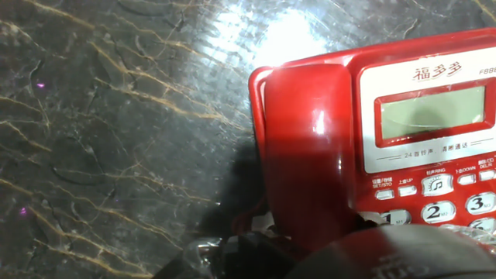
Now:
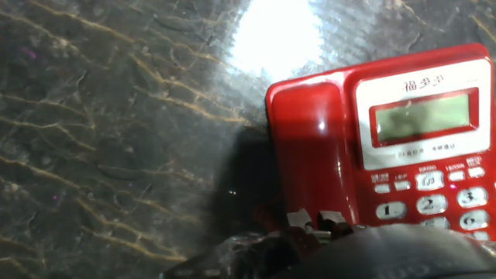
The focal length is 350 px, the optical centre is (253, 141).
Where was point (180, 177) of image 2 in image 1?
[147, 182]
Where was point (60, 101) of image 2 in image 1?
[10, 96]
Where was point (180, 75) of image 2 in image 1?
[146, 65]
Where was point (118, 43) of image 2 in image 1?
[76, 29]
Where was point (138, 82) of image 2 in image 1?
[99, 73]
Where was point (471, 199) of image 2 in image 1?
[481, 205]
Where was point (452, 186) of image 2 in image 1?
[462, 191]
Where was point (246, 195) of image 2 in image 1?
[223, 203]
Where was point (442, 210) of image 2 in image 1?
[449, 218]
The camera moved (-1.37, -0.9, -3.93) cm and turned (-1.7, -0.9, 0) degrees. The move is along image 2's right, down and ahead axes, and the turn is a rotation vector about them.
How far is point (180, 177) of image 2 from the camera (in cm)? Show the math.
Same point in image 1: (147, 182)
Lens distortion: small
Corrected for the turn = (147, 182) rotated by (1.7, 0.9, 0) degrees = (153, 171)
Shift in x = 153 - 180 = -27 px
Pixels from centre = 153 - 253 = -100 px
Depth = (focal length · move right - pixels from centre · move ahead) / shift = (350 · (-1.37) - (-100) · (-3.93)) / (-27) = (-479.5 - 393) / (-27) = -872.5 / (-27) = 32.3 cm
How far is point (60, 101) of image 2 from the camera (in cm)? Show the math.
Same point in image 1: (10, 96)
Lens distortion: small
Corrected for the turn = (10, 96) rotated by (1.7, 0.9, 0) degrees = (17, 86)
Shift in x = 17 - 60 = -43 px
Pixels from centre = 17 - 253 = -236 px
Depth = (focal length · move right - pixels from centre · move ahead) / shift = (350 · (-1.37) - (-236) · (-3.93)) / (-43) = (-479.5 - 927.48) / (-43) = -1406.98 / (-43) = 32.7 cm
